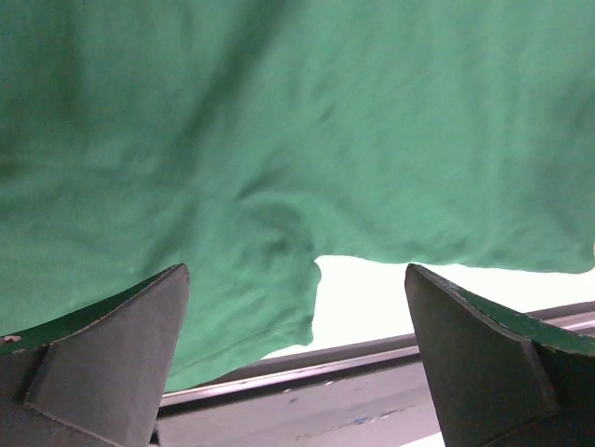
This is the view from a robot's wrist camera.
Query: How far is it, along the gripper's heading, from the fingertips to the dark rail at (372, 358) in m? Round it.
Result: 0.04m.
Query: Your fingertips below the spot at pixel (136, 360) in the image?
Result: No.
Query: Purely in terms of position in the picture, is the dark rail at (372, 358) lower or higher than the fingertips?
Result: Lower.
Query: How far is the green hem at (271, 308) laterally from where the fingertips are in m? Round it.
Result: Left by 0.02m.
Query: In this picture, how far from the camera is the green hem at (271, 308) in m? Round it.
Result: 0.25m.
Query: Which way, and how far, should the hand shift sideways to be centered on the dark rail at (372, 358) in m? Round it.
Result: Right by 0.07m.
